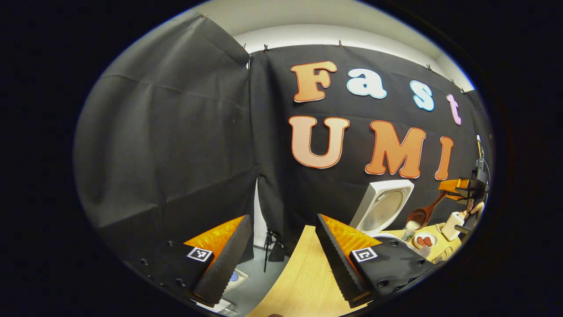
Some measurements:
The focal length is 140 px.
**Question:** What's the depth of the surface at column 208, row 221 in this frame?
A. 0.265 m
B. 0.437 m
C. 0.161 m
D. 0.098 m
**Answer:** B. 0.437 m

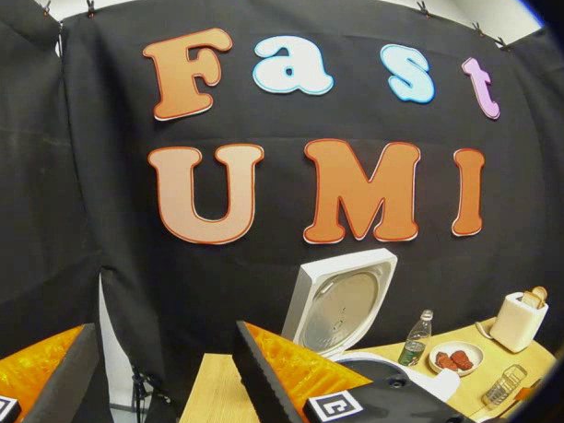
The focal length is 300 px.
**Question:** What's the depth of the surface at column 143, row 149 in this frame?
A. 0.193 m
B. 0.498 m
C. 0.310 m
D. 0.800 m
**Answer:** D. 0.800 m

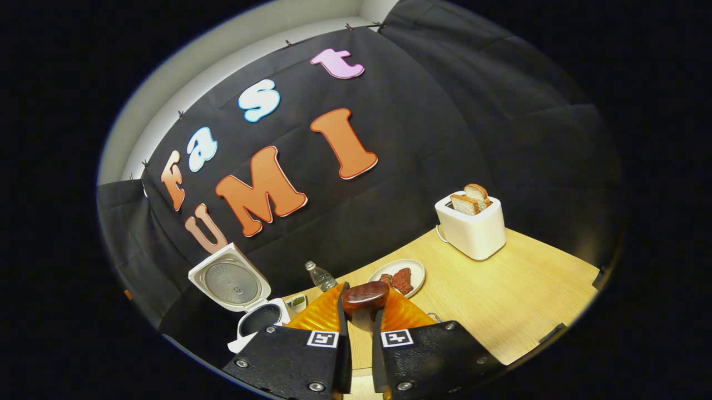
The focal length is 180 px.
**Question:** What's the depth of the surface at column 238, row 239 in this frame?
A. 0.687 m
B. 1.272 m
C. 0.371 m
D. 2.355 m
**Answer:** A. 0.687 m

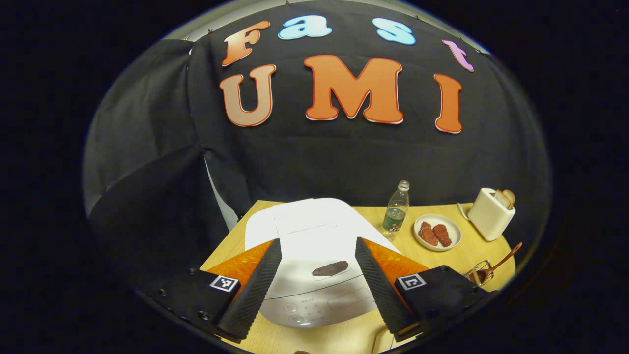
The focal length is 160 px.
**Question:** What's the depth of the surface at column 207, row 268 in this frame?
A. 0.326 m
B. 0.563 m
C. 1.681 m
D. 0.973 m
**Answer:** A. 0.326 m

